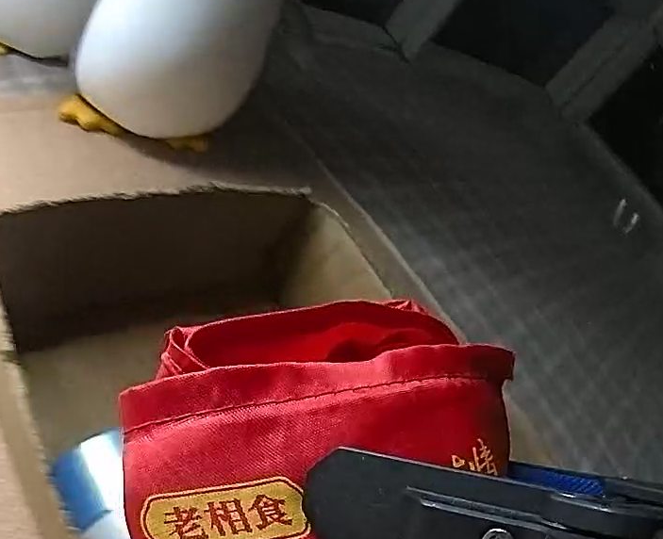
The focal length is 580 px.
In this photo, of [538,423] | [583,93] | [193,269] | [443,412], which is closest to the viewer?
[443,412]

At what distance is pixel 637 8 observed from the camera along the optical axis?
116.1 centimetres

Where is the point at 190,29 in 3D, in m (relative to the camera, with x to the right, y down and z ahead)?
(-0.077, -0.141, 0.306)

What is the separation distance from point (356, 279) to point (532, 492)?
206 mm

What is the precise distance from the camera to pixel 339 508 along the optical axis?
95 millimetres

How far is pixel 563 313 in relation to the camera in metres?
0.54

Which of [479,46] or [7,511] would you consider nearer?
[7,511]

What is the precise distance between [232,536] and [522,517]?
5.2 cm

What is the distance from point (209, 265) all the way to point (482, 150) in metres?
0.55

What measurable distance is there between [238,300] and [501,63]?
1052mm

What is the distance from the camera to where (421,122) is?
0.68 metres

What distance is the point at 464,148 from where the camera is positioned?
703 mm

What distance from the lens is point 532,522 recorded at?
72 millimetres

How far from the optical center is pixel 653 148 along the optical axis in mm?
1296

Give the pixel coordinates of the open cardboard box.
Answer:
(5, 328)

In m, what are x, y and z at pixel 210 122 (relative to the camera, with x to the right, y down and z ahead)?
(-0.077, -0.100, 0.369)

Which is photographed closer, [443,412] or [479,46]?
[443,412]

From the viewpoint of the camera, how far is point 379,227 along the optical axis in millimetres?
445
